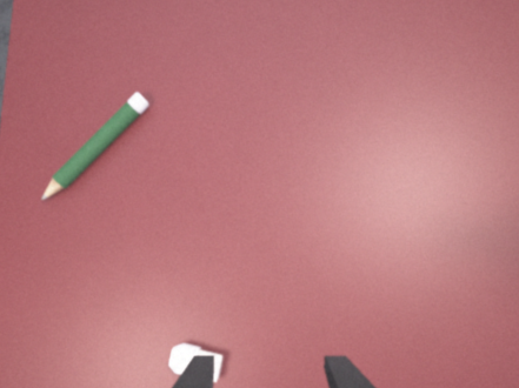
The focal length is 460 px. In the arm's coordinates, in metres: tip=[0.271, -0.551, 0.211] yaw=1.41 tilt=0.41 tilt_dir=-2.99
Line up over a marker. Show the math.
Marker: pixel (97, 145)
Spot straight below the gripper: (287, 319)
Gap right in the picture ≈ -0.153 m
Gap up in the picture ≈ 0.136 m
Picture right, in the arm's axes = (cos(yaw), sin(yaw)) = (cos(1.41), sin(1.41)) = (0.160, 0.987)
Picture up, in the arm's axes = (-sin(yaw), cos(yaw)) = (-0.987, 0.160)
Move = gap right × picture right + gap up × picture up = -0.153 × (0.160, 0.987) + 0.136 × (-0.987, 0.160) = (-0.159, -0.129) m
New position = tip + move = (0.271, -0.551) + (-0.159, -0.129) = (0.112, -0.680) m
Length of the move = √((-0.159)² + (-0.129)²) = 0.205 m
Lined up already (within 0.02 m)? 0.205 ≥ 0.02, so no
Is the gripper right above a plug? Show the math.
Plug: pixel (186, 353)
Spot straight below the gripper: (287, 319)
Gap right in the picture ≈ -0.075 m
Gap up in the picture ≈ -0.025 m
Picture right, in the arm's axes = (cos(yaw), sin(yaw)) = (cos(1.41), sin(1.41)) = (0.160, 0.987)
Picture up, in the arm's axes = (-sin(yaw), cos(yaw)) = (-0.987, 0.160)
Move = gap right × picture right + gap up × picture up = -0.075 × (0.160, 0.987) + (-0.025) × (-0.987, 0.160) = (0.013, -0.078) m
New position = tip + move = (0.271, -0.551) + (0.013, -0.078) = (0.284, -0.629) m
Length of the move = √(0.013² + (-0.078)²) = 0.079 m
Lined up (within 0.02 m)? 0.079 ≥ 0.02, so no
